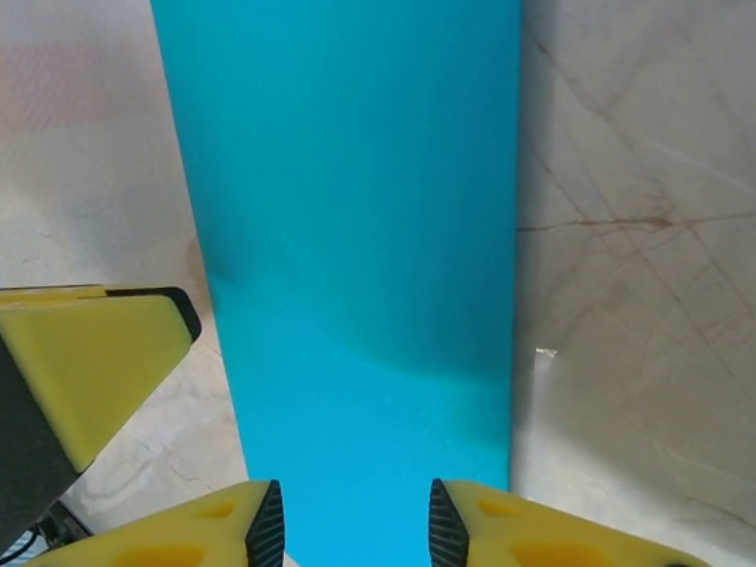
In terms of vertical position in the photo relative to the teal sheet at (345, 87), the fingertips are further down.
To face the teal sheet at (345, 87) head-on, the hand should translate 0.00 metres left and 0.06 metres up.
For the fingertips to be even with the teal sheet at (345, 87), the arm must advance 0.04 metres.
